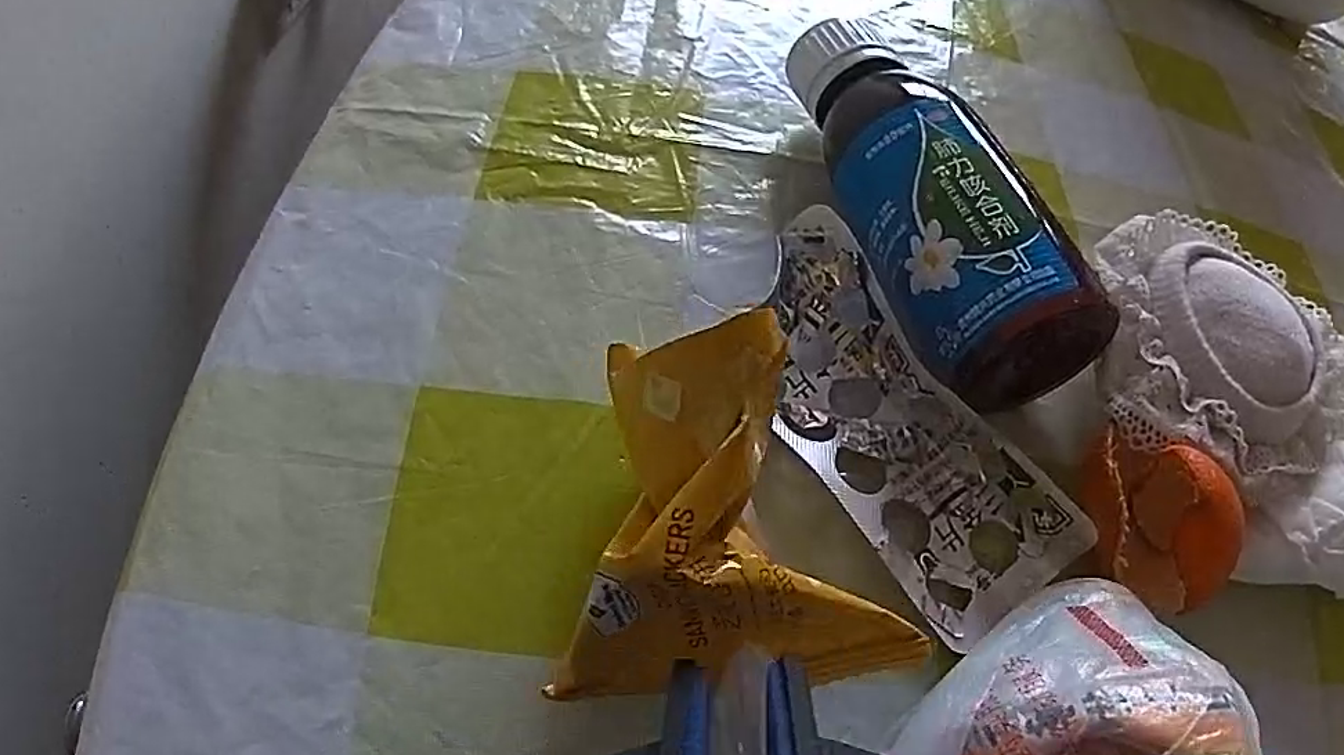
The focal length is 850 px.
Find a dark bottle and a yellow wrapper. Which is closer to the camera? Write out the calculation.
Dark bottle: at (997, 302), depth: about 16.5 cm
Yellow wrapper: at (682, 582), depth: about 12.2 cm
Compare the depths: 12.2 < 16.5
Answer: yellow wrapper
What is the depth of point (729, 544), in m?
0.126
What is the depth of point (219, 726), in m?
0.137
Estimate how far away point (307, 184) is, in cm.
19.5
